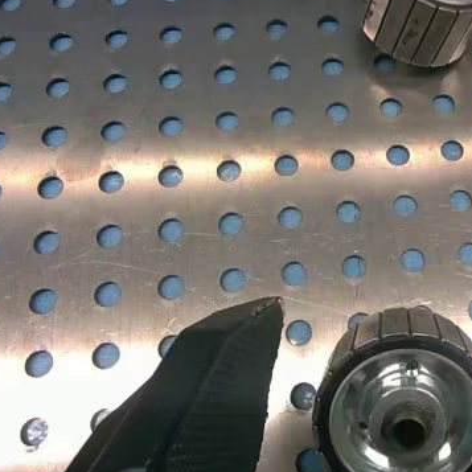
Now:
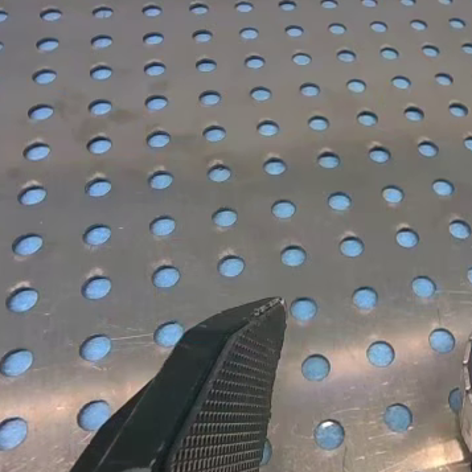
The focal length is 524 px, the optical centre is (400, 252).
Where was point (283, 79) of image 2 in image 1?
out of view
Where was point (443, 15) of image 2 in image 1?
out of view
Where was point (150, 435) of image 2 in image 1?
on the gripper
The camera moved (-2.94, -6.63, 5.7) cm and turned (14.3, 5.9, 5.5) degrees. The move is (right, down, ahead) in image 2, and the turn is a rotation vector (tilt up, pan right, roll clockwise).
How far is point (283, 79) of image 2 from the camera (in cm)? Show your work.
In image 1: out of view, so can't triangulate
Estimated depth ≈ 18.7 cm
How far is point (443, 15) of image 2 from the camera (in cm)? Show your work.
In image 1: out of view, so can't triangulate
Estimated depth ≈ 22.2 cm
